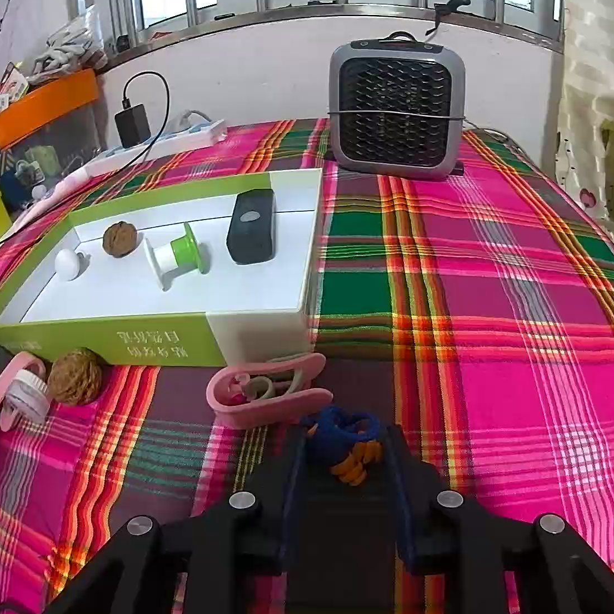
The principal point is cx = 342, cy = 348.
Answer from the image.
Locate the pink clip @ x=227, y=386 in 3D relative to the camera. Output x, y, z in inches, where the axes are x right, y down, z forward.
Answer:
-1.8, 0.6, 5.1
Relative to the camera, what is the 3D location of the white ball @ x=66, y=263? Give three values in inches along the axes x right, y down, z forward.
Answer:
-8.3, -2.6, 7.7
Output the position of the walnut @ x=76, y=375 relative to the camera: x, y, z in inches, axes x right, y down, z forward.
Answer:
-4.9, 0.5, 4.9
